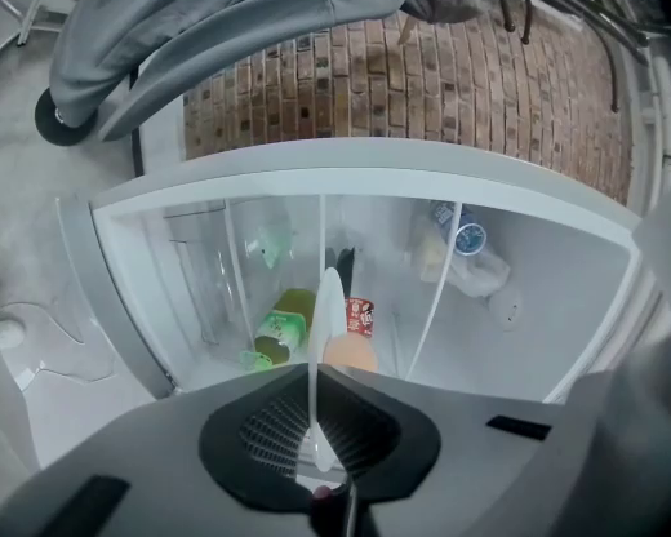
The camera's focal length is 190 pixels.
depth to the green bottle seen at (284, 328) (metres): 0.433
camera depth of the tan oval egg seen at (352, 355) (metres): 0.133
true distance the spot at (262, 336) to the green bottle seen at (284, 328) (metres): 0.054
farther one between the spot at (195, 154) and the spot at (199, 199): spot at (195, 154)
camera range to the spot at (378, 307) (metres): 0.663
